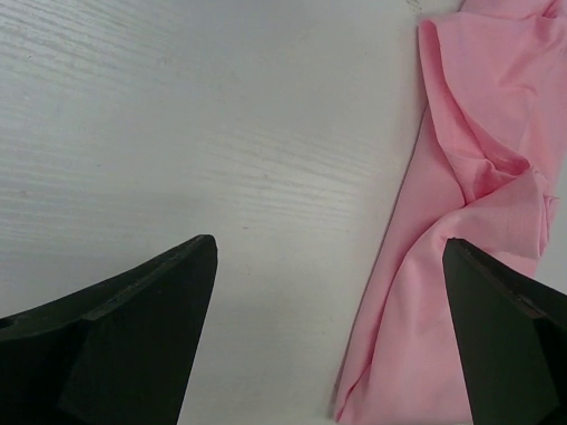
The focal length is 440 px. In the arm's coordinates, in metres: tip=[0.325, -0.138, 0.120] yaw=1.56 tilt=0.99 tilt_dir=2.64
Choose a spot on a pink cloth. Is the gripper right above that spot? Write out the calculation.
Pink cloth: at (508, 61)
Going straight down, the gripper lands at: (221, 219)
Offset right in the picture ≈ 0.209 m
Offset up in the picture ≈ 0.108 m
Picture right, in the arm's axes = (cos(yaw), sin(yaw)) = (cos(1.56), sin(1.56)) = (0.011, 1.000)
Picture up, in the arm's axes = (-sin(yaw), cos(yaw)) = (-1.000, 0.011)
Move = offset right × picture right + offset up × picture up = 0.209 × (0.011, 1.000) + 0.108 × (-1.000, 0.011) = (-0.106, 0.210) m
New position = tip + move = (0.325, -0.138) + (-0.106, 0.210) = (0.219, 0.072) m
Distance to move = √((-0.106)² + 0.210²) = 0.235 m
Lined up (within 0.02 m)? 0.235 ≥ 0.02, so no
